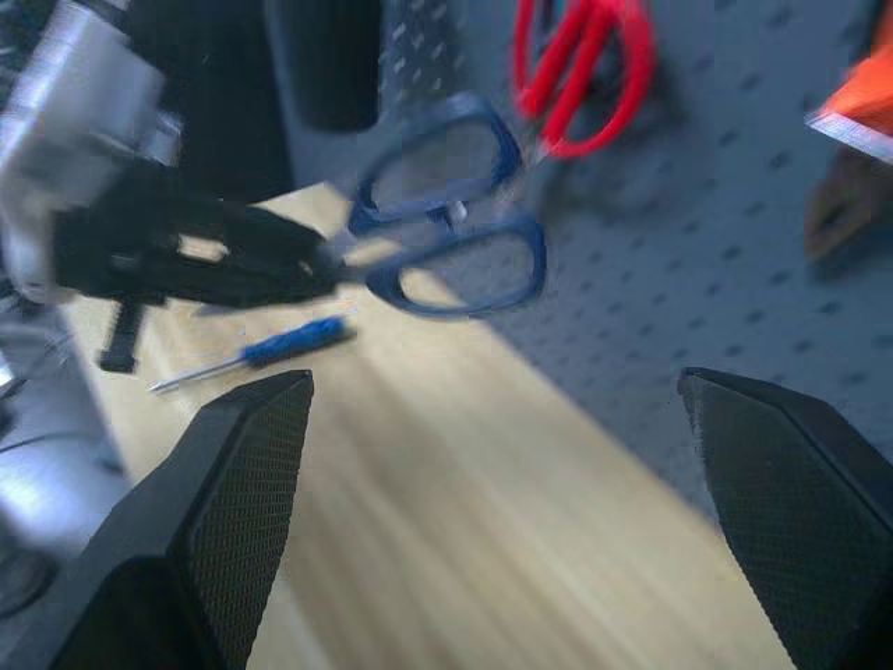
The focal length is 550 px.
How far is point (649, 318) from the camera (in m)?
0.311
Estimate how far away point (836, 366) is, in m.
0.237
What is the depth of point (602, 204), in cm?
30.2
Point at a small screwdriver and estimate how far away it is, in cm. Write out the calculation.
Position in the image: (321, 334)
Edges: (150, 390), (347, 324)
Span in the image = sqrt((347 - 150)^2 + (390 - 324)^2) = 208 px
Actual span: about 15.8 cm
Depth = focal length * actual span / span in the image = 550 * 15.8 / 208 = 41.8 cm
